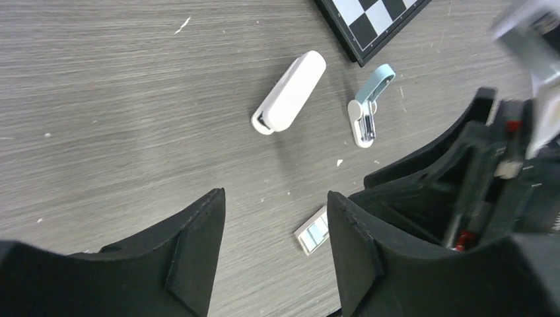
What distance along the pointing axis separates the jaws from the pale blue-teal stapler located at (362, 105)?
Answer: I'd say 0.201 m.
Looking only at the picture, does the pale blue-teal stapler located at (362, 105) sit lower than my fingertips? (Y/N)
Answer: N.
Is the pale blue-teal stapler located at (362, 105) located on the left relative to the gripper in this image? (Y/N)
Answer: N
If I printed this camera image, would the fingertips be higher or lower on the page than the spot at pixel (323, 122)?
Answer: In the camera image, the fingertips appear lower than the spot at pixel (323, 122).
